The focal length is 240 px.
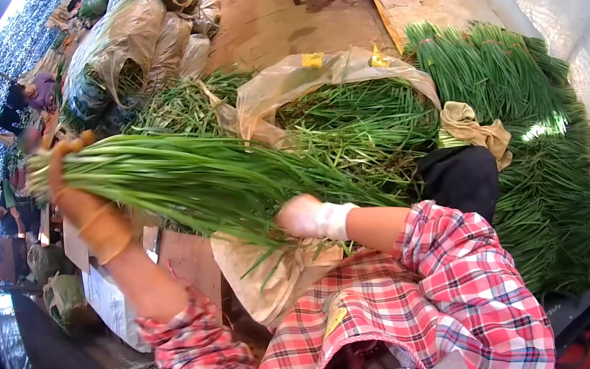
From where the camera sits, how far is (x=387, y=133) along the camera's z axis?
0.647 m

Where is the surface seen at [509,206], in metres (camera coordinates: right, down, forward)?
(0.649, 0.079, 0.490)

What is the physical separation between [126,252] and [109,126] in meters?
1.072

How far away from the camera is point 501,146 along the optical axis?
49.4 cm

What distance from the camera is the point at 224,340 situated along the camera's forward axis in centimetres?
23.7

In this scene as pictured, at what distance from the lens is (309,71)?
0.706 meters

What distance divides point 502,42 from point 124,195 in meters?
1.238

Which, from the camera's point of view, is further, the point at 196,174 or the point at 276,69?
the point at 276,69

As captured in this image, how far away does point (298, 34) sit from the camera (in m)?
1.002

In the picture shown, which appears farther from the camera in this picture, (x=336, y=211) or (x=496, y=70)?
(x=496, y=70)

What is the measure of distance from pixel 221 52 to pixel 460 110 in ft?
3.903

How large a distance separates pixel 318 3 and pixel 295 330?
1396mm

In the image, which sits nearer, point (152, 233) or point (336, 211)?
point (336, 211)

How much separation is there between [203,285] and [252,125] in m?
0.484

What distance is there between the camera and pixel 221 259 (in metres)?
0.463

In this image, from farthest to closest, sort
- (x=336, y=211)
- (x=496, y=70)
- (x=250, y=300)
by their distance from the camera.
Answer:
(x=496, y=70) → (x=250, y=300) → (x=336, y=211)

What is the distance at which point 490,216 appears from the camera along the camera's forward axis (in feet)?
1.045

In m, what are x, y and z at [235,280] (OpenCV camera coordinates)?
(-0.127, 0.202, 0.453)

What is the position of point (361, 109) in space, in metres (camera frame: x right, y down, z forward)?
(0.206, -0.230, 0.682)

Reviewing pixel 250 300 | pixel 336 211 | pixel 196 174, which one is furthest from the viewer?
pixel 250 300

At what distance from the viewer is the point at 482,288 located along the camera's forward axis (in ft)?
0.491

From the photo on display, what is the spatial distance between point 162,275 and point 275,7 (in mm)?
1414

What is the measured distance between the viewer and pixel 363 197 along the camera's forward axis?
0.580 meters
